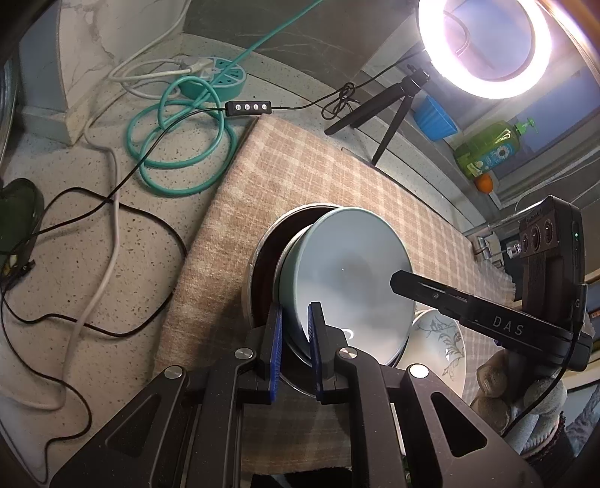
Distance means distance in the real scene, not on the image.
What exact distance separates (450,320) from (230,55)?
0.574m

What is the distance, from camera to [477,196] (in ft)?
1.705

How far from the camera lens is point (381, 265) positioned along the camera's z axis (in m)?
0.169

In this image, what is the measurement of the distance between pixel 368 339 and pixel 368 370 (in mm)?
91

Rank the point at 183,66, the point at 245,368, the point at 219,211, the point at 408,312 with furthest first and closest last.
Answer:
the point at 183,66 → the point at 219,211 → the point at 408,312 → the point at 245,368

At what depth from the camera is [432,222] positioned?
39.2 centimetres

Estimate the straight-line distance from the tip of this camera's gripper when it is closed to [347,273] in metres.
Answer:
0.053

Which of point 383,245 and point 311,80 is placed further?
point 311,80

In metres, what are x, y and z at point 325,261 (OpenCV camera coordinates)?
(0.020, 0.008, 0.153)

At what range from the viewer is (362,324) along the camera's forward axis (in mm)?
158

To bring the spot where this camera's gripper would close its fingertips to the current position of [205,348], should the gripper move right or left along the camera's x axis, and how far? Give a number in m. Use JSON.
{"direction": "left", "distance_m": 0.073}

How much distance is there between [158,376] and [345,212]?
0.134m

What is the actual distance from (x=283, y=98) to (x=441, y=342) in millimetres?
479

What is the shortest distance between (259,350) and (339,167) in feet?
0.938

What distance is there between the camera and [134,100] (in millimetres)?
225

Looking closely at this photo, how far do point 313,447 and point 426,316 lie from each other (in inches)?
7.55

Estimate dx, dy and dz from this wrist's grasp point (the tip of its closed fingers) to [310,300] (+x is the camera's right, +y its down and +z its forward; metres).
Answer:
(0.010, -0.002, 0.014)

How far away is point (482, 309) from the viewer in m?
0.096

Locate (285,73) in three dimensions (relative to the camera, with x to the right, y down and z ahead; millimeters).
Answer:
(-19, -333, 345)

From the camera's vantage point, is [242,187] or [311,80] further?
[311,80]

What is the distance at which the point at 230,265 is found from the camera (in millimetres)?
196

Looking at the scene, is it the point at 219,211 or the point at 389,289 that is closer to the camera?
the point at 389,289

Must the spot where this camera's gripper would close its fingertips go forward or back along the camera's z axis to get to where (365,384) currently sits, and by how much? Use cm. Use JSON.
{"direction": "back", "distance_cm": 6.9}

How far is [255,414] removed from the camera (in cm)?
16.3

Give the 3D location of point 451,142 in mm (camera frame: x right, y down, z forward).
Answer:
(452, -308, 504)

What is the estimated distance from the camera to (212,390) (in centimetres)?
5.8

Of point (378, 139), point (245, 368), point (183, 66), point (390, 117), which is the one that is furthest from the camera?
point (378, 139)
